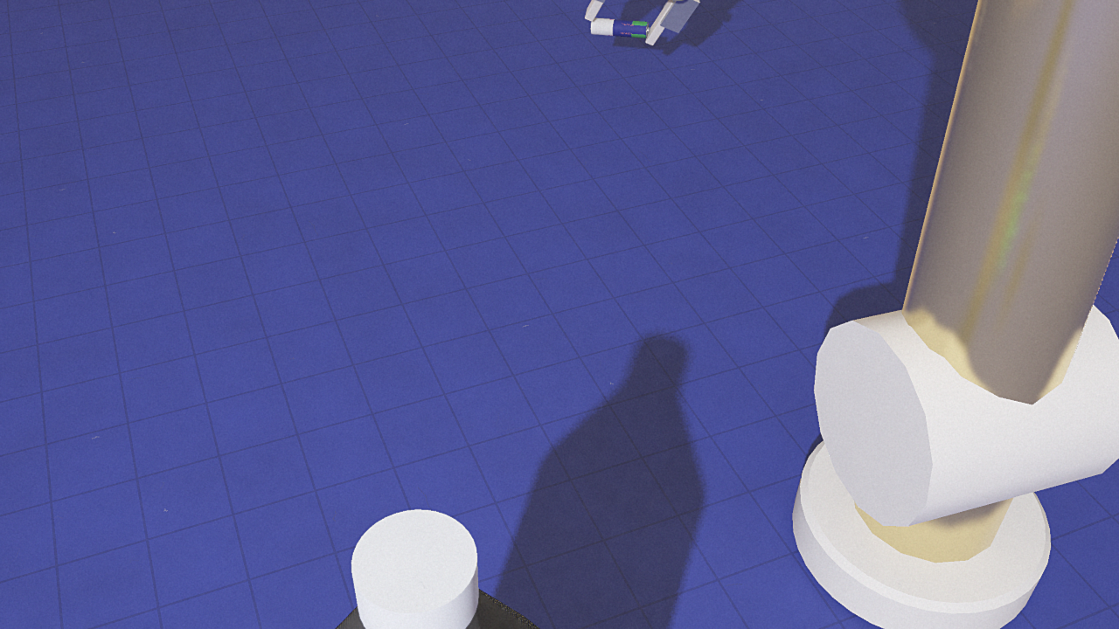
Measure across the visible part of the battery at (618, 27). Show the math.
Real size ≈ 5.2 cm
Edges: (591, 25), (649, 30)
Size in pixels = √((649 − 591)² + (30 − 25)²) = 58 px
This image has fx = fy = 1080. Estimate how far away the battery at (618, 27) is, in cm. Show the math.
Depth = focal length × real size ÷ size in pixels = 1080 × 5.2 ÷ 58 = 96.8 cm
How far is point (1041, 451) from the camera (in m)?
0.527
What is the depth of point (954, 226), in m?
0.485
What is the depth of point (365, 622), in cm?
26.0
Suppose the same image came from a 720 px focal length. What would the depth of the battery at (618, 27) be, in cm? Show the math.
Depth = focal length × real size ÷ size in pixels = 720 × 5.2 ÷ 58 = 64.6 cm
